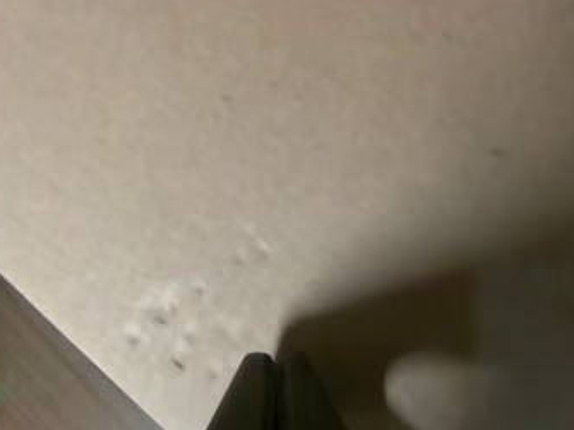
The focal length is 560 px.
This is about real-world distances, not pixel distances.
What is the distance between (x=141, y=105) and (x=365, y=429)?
78 mm

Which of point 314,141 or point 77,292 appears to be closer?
point 314,141

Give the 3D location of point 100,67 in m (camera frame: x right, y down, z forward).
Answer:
(-0.041, -0.032, 0.120)

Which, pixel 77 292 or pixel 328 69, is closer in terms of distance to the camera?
pixel 328 69

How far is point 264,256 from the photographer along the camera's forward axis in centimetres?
10.8

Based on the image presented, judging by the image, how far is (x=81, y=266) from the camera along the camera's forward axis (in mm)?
127

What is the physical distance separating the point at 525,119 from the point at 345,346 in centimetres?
4.9

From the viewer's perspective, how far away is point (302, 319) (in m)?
0.104

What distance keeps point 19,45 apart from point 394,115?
0.093m

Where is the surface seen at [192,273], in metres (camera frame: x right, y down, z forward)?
(-0.020, 0.012, 0.116)

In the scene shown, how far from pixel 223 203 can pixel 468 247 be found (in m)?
0.047

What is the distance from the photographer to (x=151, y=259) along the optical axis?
0.392 feet

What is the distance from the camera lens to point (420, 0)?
9.1 cm

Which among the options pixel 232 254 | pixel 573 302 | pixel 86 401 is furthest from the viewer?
pixel 86 401

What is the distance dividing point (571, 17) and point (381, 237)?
1.78 inches

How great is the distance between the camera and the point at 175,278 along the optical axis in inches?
4.62

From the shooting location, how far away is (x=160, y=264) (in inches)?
4.67

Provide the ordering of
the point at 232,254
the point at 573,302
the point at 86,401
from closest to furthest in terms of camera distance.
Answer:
the point at 573,302 → the point at 232,254 → the point at 86,401

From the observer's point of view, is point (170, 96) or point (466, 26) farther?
point (170, 96)

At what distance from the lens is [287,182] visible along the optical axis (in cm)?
10.5

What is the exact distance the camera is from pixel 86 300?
0.126 m

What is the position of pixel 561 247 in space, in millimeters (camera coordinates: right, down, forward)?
(43, 5, 87)

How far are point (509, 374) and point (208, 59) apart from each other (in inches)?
3.10
